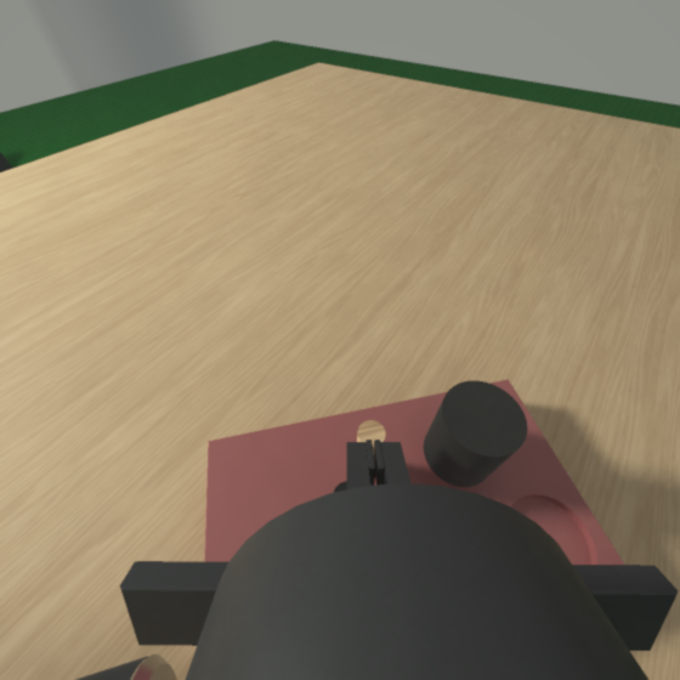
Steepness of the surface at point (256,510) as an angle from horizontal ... 0 deg
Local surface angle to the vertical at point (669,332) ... 90 deg
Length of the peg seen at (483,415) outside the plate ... 4.7cm
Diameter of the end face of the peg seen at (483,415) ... 3.9cm
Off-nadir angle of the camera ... 39 deg
